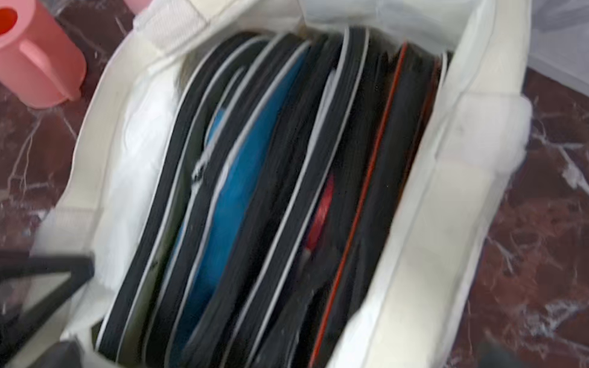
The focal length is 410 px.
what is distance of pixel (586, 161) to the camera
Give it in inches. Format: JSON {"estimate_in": 18.4}
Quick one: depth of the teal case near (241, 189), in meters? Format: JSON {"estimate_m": 0.291}
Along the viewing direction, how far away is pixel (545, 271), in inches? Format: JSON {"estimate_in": 17.2}
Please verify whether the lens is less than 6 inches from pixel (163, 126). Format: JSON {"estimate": false}
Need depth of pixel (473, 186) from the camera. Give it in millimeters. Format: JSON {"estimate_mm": 203}
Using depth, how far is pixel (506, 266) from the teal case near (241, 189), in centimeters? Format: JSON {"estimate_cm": 30.1}
